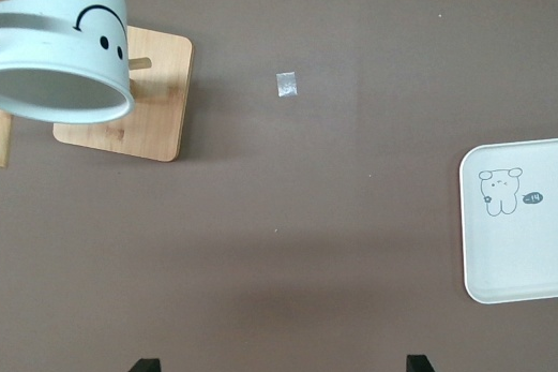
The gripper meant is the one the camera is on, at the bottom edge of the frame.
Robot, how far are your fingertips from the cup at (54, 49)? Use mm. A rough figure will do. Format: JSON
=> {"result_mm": 223}
